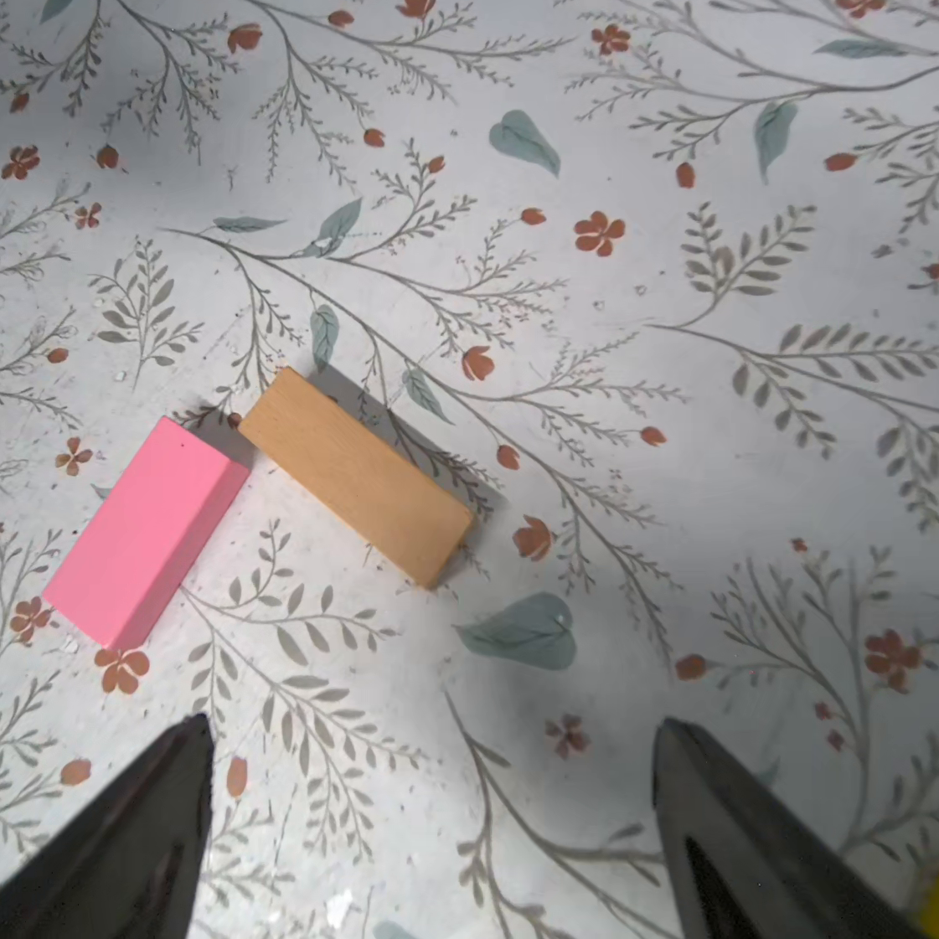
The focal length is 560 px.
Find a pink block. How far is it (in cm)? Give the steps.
Location: (121, 574)
Edge pixels: (99, 508), (190, 567)
Span in the image = sqrt((190 - 99)**2 + (567 - 508)**2) = 108 px
Actual span ~ 3.2 cm
Depth = focal length * actual span / span in the image = 560 * 3.2 / 108 = 16.6 cm
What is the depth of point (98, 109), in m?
0.239
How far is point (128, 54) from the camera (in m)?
0.246
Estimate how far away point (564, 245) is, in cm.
19.5
